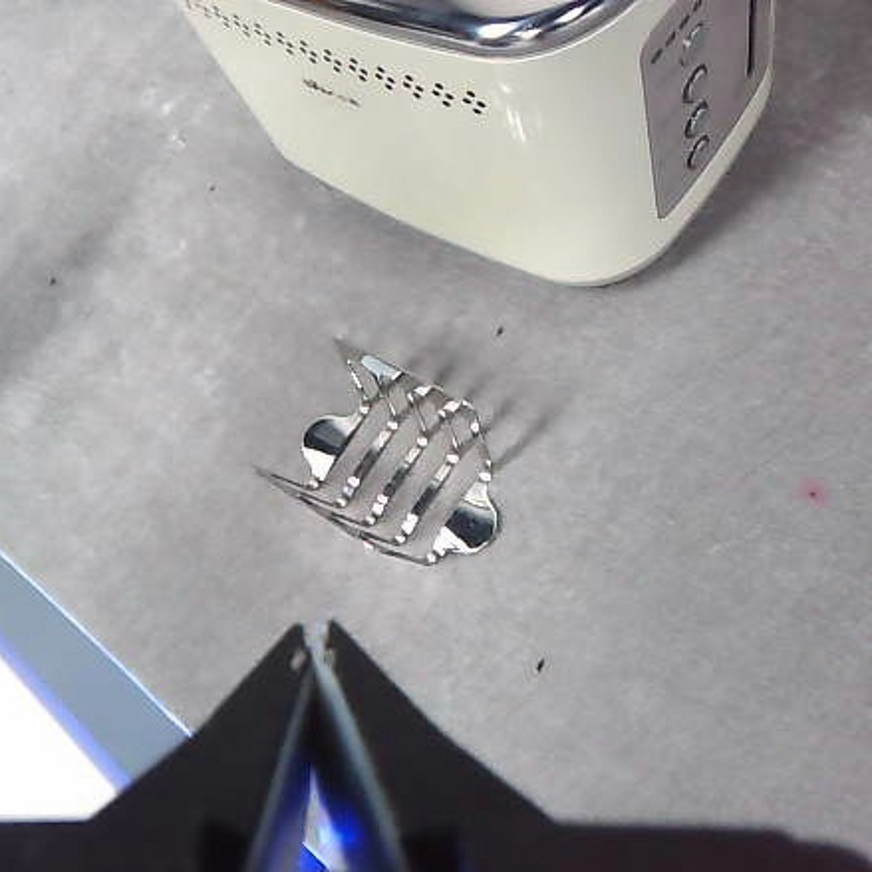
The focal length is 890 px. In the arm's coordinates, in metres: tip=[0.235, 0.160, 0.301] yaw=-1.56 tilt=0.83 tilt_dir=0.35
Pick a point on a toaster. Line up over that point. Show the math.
Toaster: at (553, 138)
Spot straight below the gripper: (550, 802)
Gap right in the picture ~ 0.035 m
Gap up in the picture ~ 0.214 m
Picture right, in the arm's axes = (cos(yaw), sin(yaw)) = (cos(-1.56), sin(-1.56)) = (0.011, -1.000)
Picture up, in the arm's axes = (-sin(yaw), cos(yaw)) = (1.000, 0.011)
Move = gap right * picture right + gap up * picture up = 0.035 * (0.011, -1.000) + 0.214 * (1.000, 0.011) = (0.214, -0.033) m
Target = tip + move = (0.235, 0.160) + (0.214, -0.033) = (0.449, 0.127) m
Distance to move = sqrt(0.214**2 + (-0.033)**2) = 0.217 m
Lined up before the move (within 0.02 m)? 0.217 >= 0.02, so no
